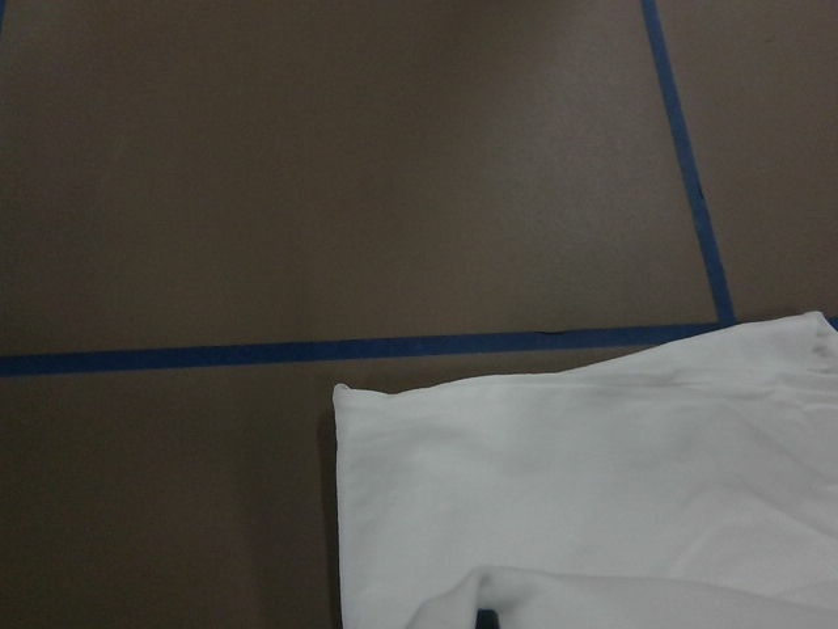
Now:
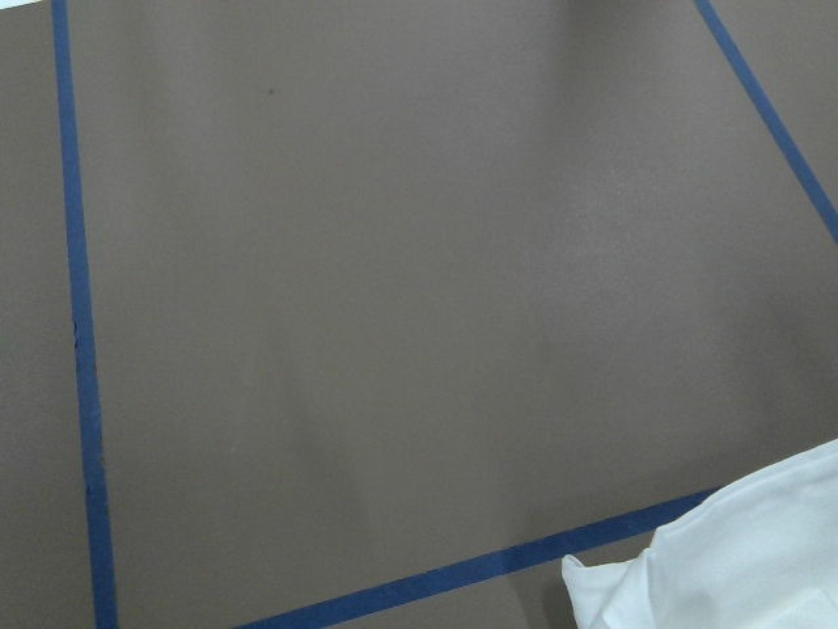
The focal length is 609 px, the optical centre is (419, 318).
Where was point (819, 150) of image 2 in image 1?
[692, 75]
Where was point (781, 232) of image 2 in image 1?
[631, 137]
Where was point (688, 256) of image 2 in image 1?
[540, 138]
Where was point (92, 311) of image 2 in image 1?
out of view
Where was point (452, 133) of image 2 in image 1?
out of view
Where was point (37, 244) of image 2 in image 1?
out of view
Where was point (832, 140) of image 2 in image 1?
[707, 70]
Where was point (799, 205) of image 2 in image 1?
[656, 118]
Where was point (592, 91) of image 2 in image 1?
out of view
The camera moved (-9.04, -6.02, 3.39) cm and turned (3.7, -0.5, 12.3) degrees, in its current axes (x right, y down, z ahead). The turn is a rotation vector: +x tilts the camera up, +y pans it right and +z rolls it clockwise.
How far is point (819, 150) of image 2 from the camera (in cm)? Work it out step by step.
Same point in image 1: (692, 75)
Lens distortion: small
Corrected for the turn = (692, 75) rotated by (-3.7, 0.5, -12.3) degrees = (638, 67)
Shift in x = 638 - 819 = -181 px
Pixels from centre = 638 - 419 = 219 px
Depth = (focal length * move right - pixels from centre * move ahead) / shift = (609 * (-9.04) - 219 * 3.39) / (-181) = (-5505.36 - 742.41) / (-181) = -6247.77 / (-181) = 34.5 cm
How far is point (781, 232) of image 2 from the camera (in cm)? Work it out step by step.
Same point in image 1: (631, 137)
Lens distortion: small
Corrected for the turn = (631, 137) rotated by (-3.7, 0.5, -12.3) degrees = (594, 138)
Shift in x = 594 - 781 = -187 px
Pixels from centre = 594 - 419 = 175 px
Depth = (focal length * move right - pixels from centre * move ahead) / shift = (609 * (-9.04) - 175 * 3.39) / (-187) = (-5505.36 - 593.25) / (-187) = -6098.61 / (-187) = 32.6 cm
